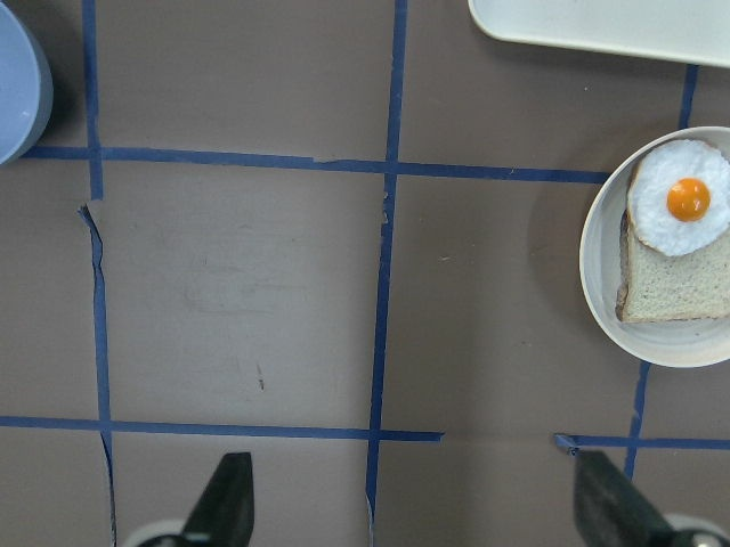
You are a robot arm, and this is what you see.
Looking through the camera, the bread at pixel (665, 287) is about 17 inches away.
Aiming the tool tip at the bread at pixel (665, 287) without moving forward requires 9 inches right and 1 inch up.
